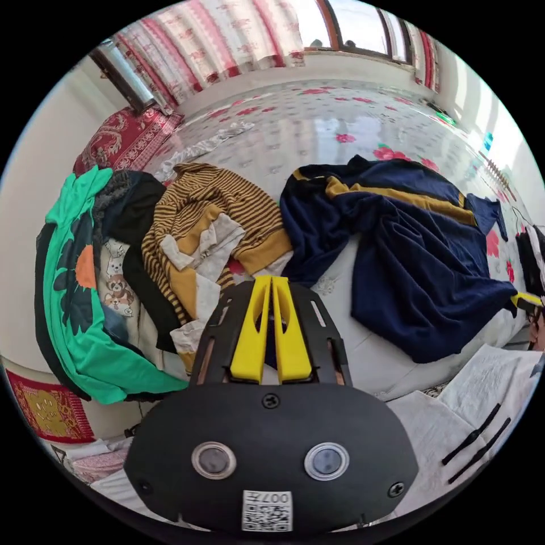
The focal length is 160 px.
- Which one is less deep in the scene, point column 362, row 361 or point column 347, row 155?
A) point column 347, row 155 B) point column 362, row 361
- B) point column 362, row 361
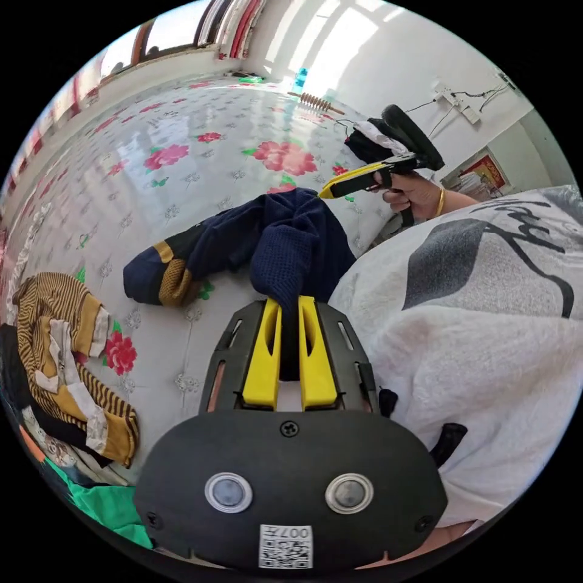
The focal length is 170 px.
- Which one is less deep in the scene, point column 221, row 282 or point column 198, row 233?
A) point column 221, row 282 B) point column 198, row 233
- B) point column 198, row 233
